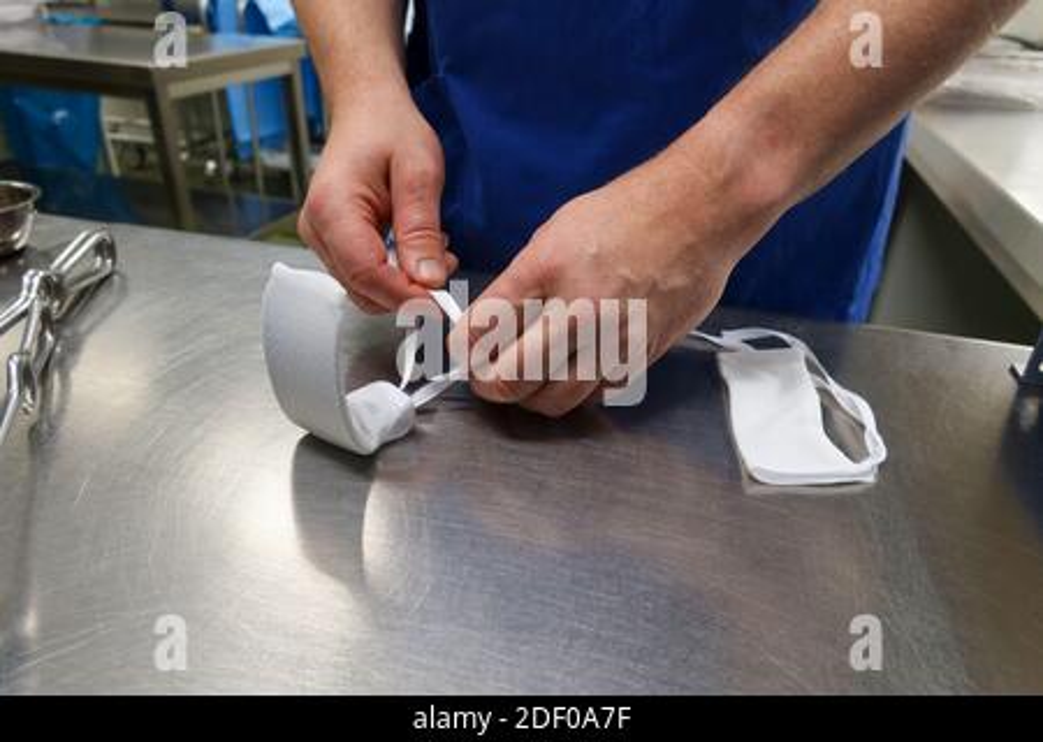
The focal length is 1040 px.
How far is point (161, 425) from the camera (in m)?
0.533
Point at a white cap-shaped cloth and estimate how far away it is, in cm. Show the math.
Position in the image: (323, 362)
Edges: (274, 267), (376, 448)
Apparent size = sqrt((376 - 274)^2 + (448 - 267)^2) = 208 px
Real size: about 10.0 cm
Depth = focal length * real size / apparent size = 1040 * 10.0 / 208 = 50.0 cm
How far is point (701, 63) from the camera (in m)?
0.614
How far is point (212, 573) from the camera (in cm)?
44.7
